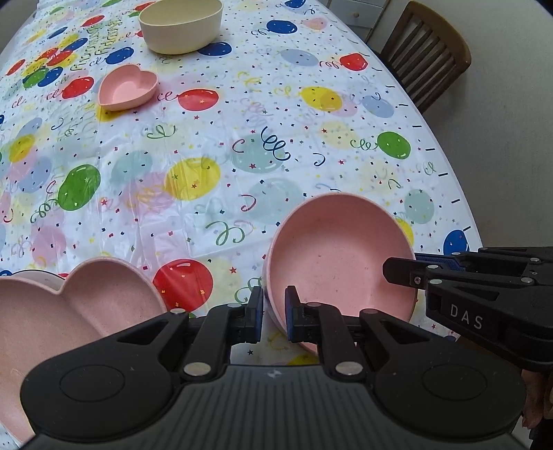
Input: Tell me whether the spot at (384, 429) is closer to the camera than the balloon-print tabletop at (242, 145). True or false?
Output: True.
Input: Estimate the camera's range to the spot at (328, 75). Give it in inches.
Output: 11.4 in.
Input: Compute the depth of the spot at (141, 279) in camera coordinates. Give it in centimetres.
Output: 12.4 cm.
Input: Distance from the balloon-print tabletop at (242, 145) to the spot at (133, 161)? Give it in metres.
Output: 0.103 m.
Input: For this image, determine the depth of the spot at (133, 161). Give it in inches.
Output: 8.1 in.
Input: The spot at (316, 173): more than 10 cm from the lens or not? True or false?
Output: True.
